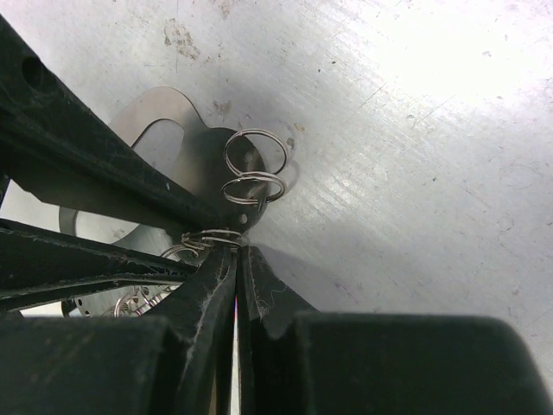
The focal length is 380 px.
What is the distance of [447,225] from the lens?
0.117 meters

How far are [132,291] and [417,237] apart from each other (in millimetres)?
139

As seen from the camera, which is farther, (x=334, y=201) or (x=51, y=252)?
(x=334, y=201)

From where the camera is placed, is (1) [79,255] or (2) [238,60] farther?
(2) [238,60]

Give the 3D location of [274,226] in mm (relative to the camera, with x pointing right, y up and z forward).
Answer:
(-1, -7, 144)

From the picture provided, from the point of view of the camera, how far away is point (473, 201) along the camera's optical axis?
4.44 inches

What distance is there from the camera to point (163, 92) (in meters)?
0.159

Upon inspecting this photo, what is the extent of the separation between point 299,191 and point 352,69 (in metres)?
0.044

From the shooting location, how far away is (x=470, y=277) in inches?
4.58

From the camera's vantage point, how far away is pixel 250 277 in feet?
0.347

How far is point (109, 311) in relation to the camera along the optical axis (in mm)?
198

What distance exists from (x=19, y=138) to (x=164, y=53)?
0.091 m

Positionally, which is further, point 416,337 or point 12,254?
point 12,254

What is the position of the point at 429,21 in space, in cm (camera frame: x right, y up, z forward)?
(4.3, 5.3, 11.1)

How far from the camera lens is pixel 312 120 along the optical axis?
131mm

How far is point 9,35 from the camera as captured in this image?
76 mm

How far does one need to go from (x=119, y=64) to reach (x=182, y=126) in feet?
0.157
